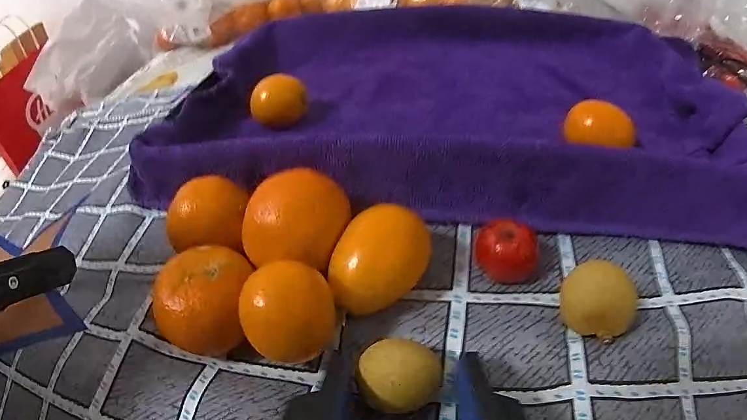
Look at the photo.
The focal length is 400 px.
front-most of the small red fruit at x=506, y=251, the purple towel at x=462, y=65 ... the small red fruit
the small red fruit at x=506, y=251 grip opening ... 2.3cm
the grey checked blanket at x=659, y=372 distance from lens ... 11.3cm
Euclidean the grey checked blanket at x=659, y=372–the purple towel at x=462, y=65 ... 23.6cm
